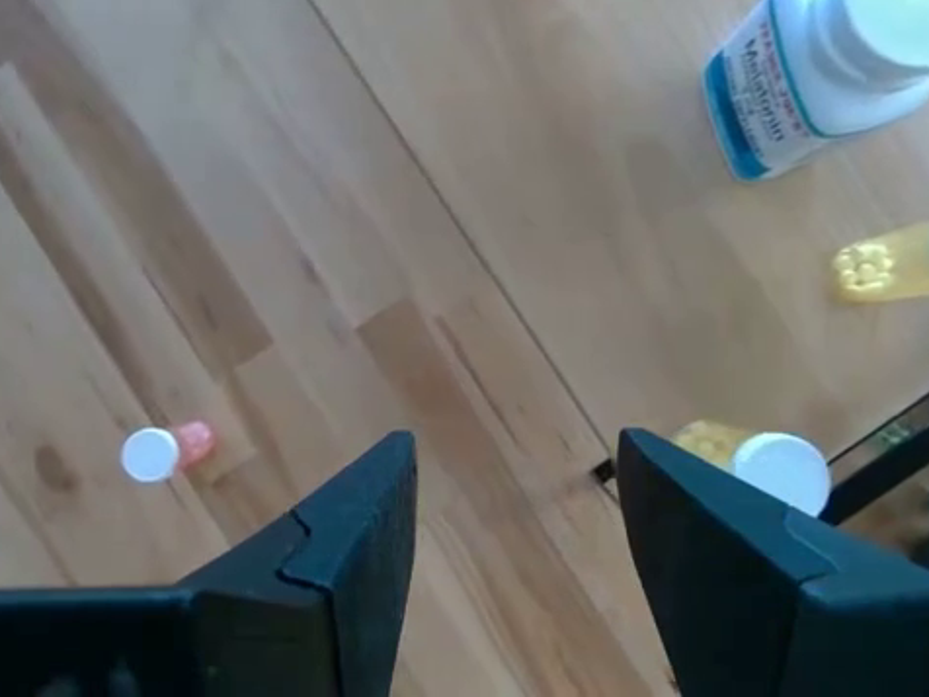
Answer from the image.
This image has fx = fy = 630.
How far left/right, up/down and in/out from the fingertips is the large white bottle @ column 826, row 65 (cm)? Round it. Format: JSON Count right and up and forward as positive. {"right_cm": 8, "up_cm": 7, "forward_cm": 9}
